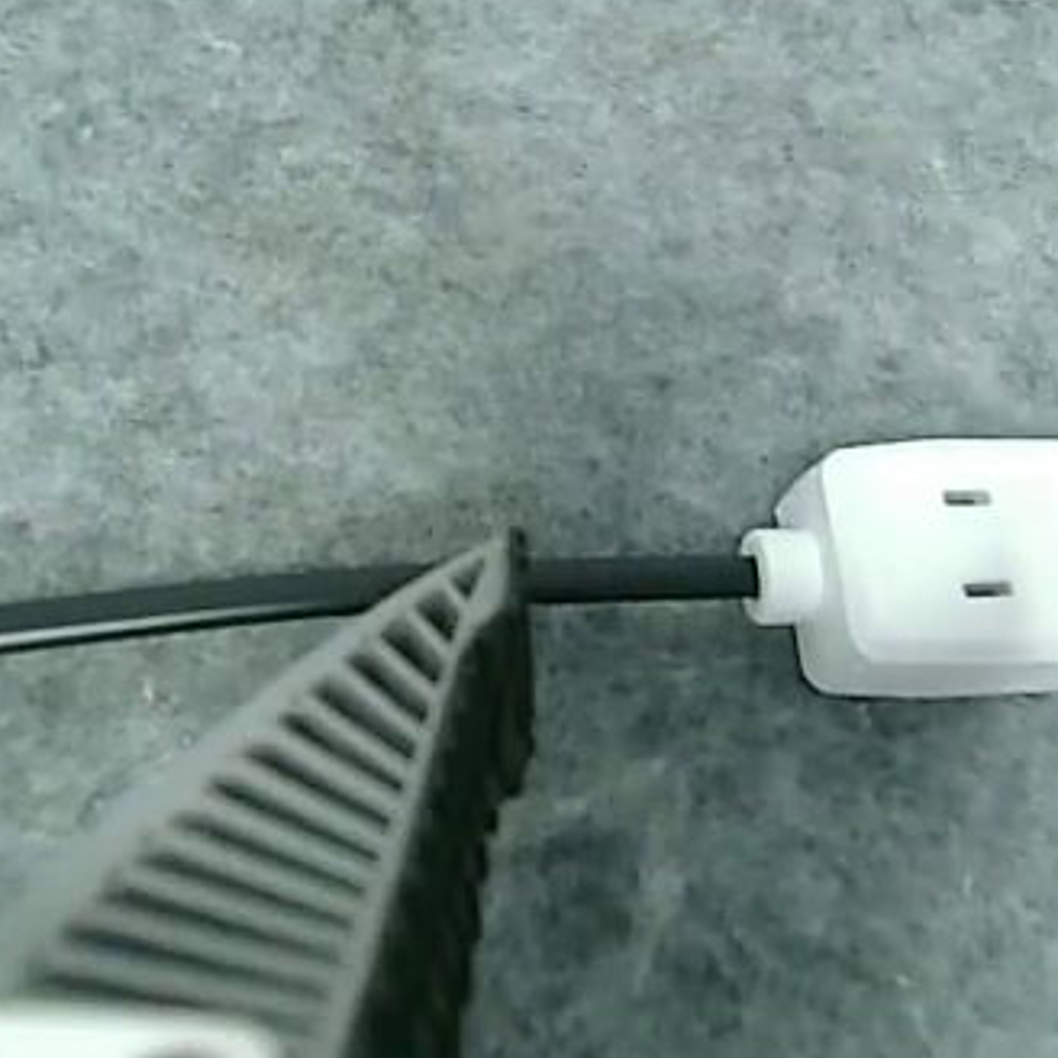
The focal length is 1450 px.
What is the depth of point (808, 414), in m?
0.203
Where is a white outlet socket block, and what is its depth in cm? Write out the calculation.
Position in the image: (953, 562)
Edges: (962, 439), (974, 693)
Apparent size = √((974 - 962)² + (693 - 439)²) = 254 px
True size ≈ 3.1 cm
Distance from the camera = focal length · true size / apparent size = 1450 · 3.1 / 254 = 17.7 cm
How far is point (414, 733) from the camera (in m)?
0.097
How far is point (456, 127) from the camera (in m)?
0.207
